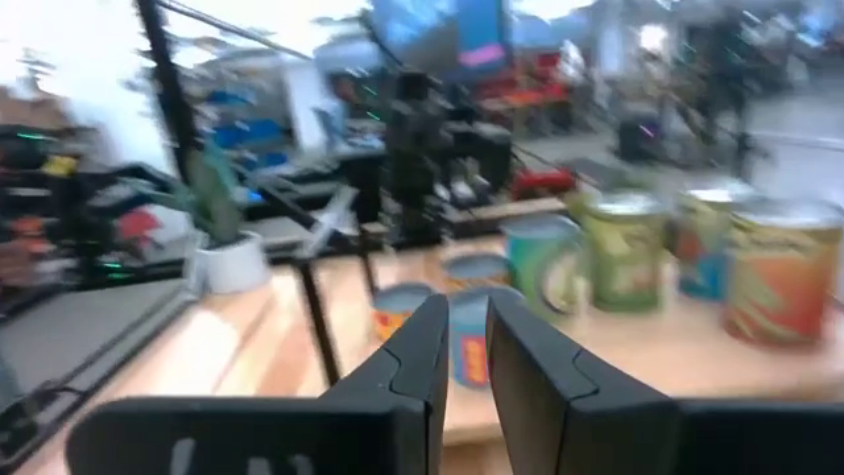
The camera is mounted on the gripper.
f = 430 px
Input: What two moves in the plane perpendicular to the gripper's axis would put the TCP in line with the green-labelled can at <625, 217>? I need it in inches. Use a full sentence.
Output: In the end effector's frame, pointing the fingers straight at the green-labelled can at <625, 217> calls for a shift of 6.2 inches right and 2.1 inches down.
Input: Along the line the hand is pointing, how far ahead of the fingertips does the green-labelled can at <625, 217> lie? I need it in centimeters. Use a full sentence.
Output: The fingertips would draw even with the green-labelled can at <625, 217> after a forward move of 25.5 centimeters.
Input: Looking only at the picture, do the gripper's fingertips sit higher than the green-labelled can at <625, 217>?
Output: No.
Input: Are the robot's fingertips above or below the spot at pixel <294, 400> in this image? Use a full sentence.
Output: In the image, the robot's fingertips are above the spot at pixel <294, 400>.
